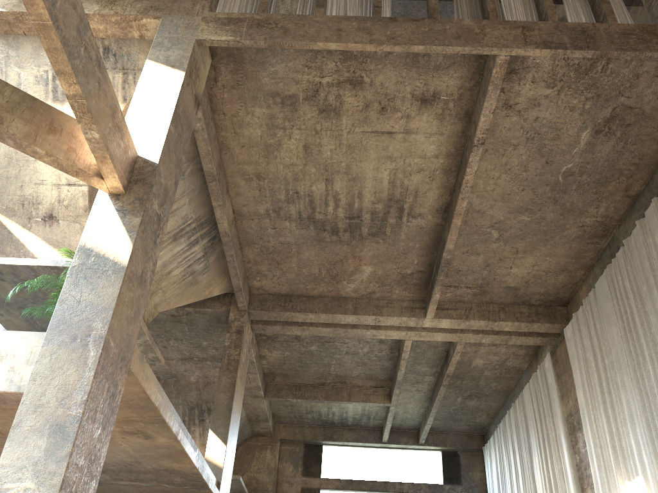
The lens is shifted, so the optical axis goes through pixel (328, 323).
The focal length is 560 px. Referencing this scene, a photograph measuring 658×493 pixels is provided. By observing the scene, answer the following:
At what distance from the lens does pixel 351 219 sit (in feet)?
39.6

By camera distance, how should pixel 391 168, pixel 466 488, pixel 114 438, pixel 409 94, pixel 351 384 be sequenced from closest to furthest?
pixel 114 438, pixel 409 94, pixel 391 168, pixel 351 384, pixel 466 488

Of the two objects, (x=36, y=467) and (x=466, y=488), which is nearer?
(x=36, y=467)

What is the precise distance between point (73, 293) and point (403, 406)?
15765mm

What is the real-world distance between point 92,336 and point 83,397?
0.66 meters

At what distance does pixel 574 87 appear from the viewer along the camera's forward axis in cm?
915

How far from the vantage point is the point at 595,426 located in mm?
12052

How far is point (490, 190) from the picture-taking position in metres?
11.2

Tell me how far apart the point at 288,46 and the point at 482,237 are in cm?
613

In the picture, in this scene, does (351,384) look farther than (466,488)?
No

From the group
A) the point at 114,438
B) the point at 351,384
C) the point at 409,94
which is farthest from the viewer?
the point at 351,384

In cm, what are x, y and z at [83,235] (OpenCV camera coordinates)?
(-270, -97, 623)

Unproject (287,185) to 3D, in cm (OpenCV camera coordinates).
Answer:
(-83, -276, 1133)

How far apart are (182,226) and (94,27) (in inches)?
155

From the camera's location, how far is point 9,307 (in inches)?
383

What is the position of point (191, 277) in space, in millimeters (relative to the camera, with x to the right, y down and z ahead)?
(-3137, -1033, 12912)

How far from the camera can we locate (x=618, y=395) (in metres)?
11.2

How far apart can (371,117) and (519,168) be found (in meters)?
3.03

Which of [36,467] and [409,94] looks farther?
[409,94]

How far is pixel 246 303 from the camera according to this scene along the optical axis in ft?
46.6

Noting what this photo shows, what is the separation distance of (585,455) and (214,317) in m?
9.59

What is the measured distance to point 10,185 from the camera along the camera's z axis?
9.10 meters

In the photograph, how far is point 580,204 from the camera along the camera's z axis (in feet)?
37.3
